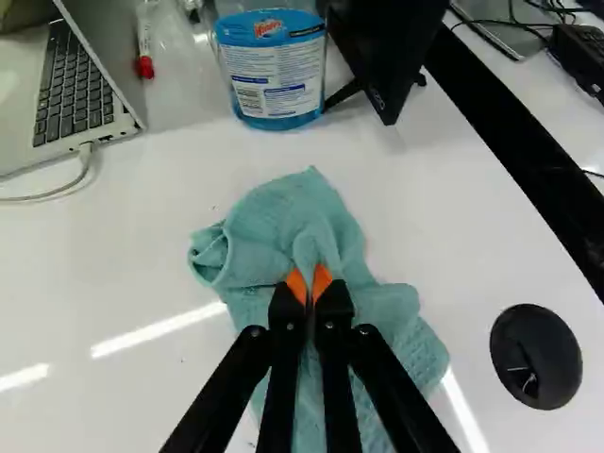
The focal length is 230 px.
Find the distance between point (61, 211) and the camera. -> approx. 241 millimeters
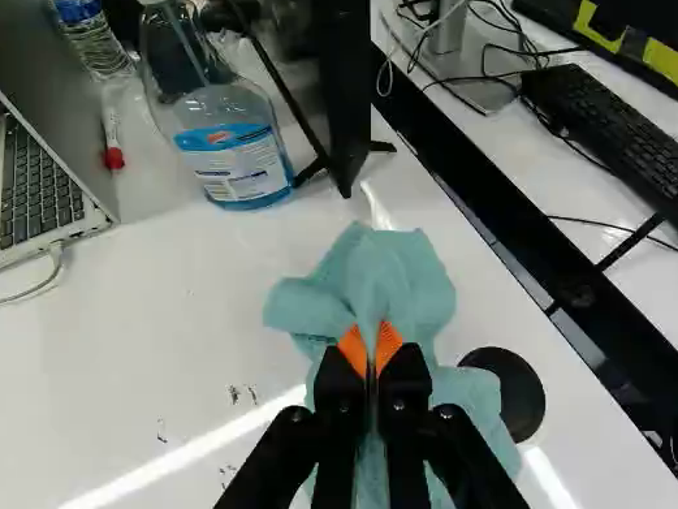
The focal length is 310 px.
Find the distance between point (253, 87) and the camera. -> approx. 332 millimeters
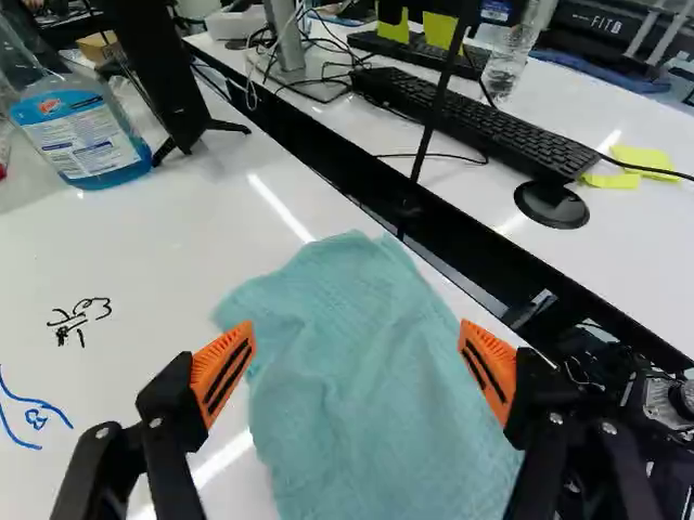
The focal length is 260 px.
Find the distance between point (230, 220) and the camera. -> approx. 319 millimeters
